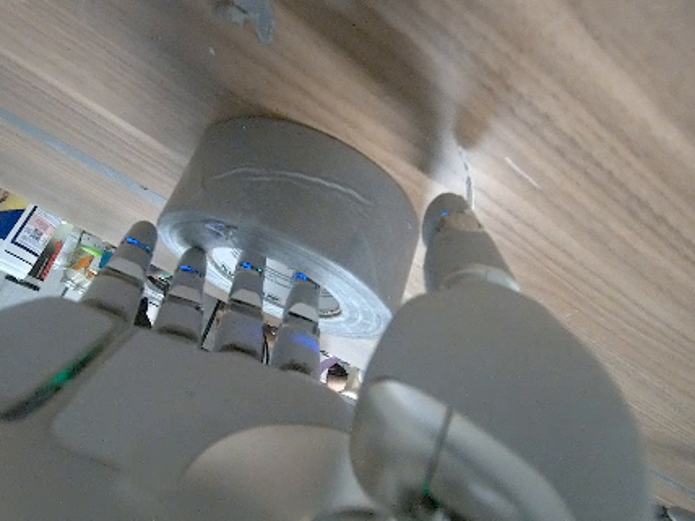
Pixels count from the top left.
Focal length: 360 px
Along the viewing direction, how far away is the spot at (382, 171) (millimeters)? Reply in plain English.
The spot at (382, 171) sits 159 millimeters from the camera.
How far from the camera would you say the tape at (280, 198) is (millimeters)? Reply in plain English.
Judging by eye, the tape at (280, 198) is 138 millimeters from the camera.
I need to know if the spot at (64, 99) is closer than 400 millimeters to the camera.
yes
